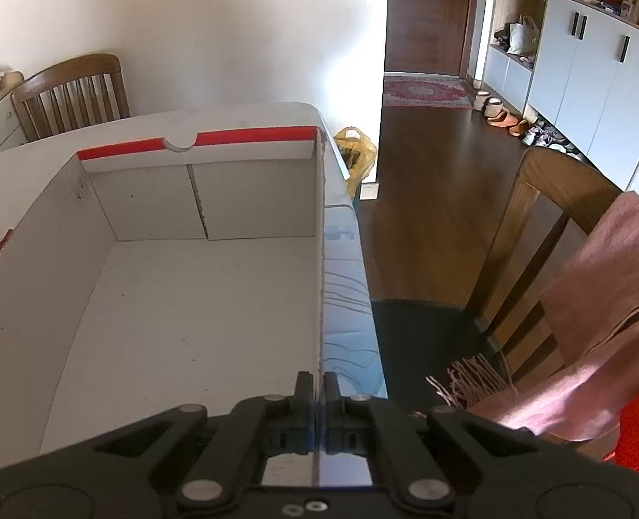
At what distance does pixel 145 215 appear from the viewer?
12.88 inches

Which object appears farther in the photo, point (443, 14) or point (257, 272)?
point (443, 14)

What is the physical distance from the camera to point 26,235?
204 millimetres

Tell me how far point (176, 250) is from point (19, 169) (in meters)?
0.432

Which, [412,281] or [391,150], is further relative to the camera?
[391,150]

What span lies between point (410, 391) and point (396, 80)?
2.571 metres

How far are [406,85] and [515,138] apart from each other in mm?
887

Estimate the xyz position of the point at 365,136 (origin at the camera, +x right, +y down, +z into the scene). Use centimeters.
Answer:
(16.9, -45.9, 138.1)

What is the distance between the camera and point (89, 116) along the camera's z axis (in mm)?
1094

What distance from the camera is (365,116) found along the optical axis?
1.324 m

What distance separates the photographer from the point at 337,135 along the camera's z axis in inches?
54.14

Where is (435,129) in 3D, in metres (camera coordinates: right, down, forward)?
(0.675, -0.774, 2.112)

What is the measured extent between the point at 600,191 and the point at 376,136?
1.062 m

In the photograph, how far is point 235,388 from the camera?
9.66 inches

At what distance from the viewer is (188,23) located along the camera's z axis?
3.306 ft

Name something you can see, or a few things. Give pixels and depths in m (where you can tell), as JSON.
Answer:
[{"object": "pink scarf", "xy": [624, 320], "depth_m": 0.334}, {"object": "wooden chair", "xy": [531, 227]}, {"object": "box", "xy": [202, 299], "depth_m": 0.300}]

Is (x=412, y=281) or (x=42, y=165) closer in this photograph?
(x=42, y=165)

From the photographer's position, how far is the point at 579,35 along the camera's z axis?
142.5cm
